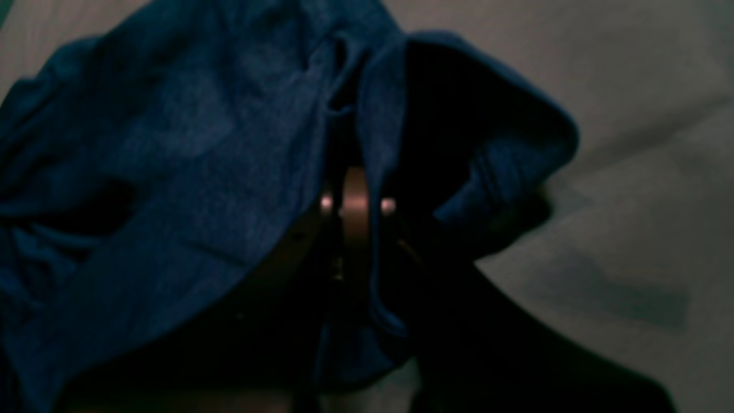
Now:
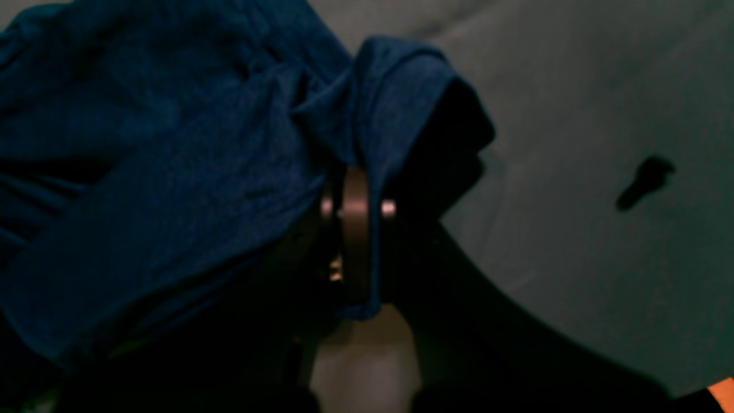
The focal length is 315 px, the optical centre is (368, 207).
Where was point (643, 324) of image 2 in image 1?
out of view
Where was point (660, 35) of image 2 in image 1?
out of view
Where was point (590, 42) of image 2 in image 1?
out of view
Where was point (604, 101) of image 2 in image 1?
out of view
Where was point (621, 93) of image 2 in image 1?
out of view
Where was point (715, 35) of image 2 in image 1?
out of view
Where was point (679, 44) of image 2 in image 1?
out of view
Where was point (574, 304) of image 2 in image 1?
out of view
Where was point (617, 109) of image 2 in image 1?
out of view
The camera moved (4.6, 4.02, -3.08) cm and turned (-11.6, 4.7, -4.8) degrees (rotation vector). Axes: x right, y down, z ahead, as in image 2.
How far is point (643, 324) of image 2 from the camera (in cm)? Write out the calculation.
Match in image 1: out of view, so can't triangulate
Depth ≈ 11.5 cm
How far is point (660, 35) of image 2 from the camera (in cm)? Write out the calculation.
Match in image 1: out of view, so can't triangulate
Depth ≈ 10.1 cm
